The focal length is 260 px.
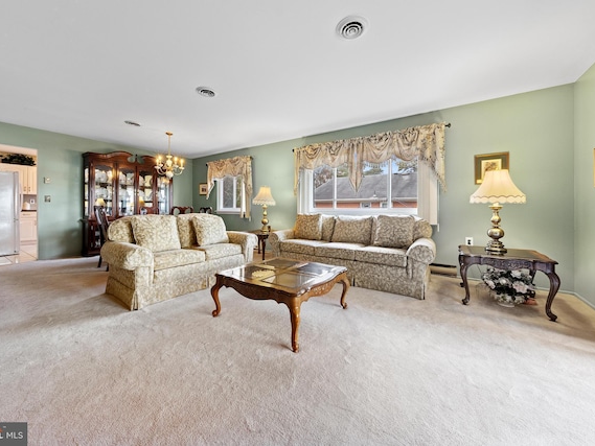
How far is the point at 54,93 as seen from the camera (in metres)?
3.03

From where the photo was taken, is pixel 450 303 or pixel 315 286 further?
pixel 450 303

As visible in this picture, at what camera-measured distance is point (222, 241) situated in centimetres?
355

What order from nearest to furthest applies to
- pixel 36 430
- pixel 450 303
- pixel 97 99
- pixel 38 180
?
pixel 36 430 < pixel 450 303 < pixel 97 99 < pixel 38 180

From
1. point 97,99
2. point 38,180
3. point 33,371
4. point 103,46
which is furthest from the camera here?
point 38,180

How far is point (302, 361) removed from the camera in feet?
5.37

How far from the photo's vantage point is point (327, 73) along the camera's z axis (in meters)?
2.67

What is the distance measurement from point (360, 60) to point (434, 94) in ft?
4.31

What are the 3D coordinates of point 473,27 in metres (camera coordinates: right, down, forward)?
(1.35, -1.50, 2.03)

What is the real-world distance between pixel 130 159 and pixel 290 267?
17.1ft

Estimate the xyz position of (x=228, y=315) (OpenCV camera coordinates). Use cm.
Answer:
(-62, 84, 230)

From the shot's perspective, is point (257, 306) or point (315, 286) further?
point (257, 306)

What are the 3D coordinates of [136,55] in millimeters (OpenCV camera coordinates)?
(-1471, -1526, 2303)

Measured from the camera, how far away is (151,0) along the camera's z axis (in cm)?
169

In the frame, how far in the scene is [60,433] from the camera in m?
1.07

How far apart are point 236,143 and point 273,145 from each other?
80cm

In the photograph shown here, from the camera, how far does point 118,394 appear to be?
51.6 inches

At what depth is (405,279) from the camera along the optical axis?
2899mm

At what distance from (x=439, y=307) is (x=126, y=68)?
12.8 feet

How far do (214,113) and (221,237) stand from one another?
1.81 m

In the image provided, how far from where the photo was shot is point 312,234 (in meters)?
4.06

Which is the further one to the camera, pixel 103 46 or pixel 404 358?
pixel 103 46

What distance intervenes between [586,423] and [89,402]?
2345 millimetres
